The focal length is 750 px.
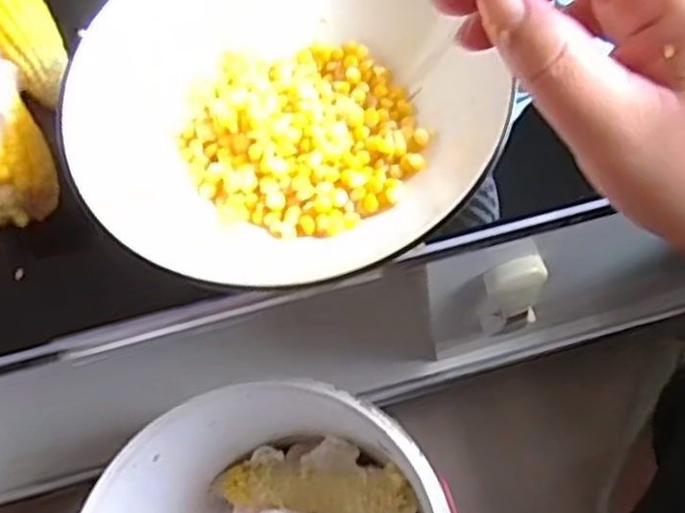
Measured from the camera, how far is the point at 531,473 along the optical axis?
0.81 meters

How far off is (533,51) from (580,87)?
0.049ft

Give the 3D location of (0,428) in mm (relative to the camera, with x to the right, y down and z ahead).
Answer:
(-329, 164, 779)

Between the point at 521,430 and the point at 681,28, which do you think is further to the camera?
the point at 521,430

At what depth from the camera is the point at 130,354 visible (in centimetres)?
85.9

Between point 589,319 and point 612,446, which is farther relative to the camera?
point 612,446

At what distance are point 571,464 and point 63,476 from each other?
532 mm

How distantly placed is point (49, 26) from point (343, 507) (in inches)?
17.18

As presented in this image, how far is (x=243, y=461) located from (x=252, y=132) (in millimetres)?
444

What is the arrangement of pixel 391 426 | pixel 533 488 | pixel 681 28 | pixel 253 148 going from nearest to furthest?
pixel 681 28 < pixel 253 148 < pixel 391 426 < pixel 533 488

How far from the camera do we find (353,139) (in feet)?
1.18

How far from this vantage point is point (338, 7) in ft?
1.24

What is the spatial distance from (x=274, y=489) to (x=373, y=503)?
10.5 cm

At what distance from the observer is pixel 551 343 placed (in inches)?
27.92

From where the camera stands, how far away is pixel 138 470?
0.60 m

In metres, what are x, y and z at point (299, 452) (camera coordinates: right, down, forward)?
(-0.038, 0.182, 0.731)

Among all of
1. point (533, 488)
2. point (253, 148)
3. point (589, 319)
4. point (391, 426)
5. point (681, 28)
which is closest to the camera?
point (681, 28)

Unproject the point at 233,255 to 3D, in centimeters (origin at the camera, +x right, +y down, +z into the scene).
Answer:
(-4.5, -0.1, 31.8)

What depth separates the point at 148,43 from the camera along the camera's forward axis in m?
0.36

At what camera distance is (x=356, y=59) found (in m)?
0.37

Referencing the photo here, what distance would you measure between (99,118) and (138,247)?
0.243ft

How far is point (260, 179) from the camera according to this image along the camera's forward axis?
0.35 meters

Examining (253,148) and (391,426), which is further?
(391,426)
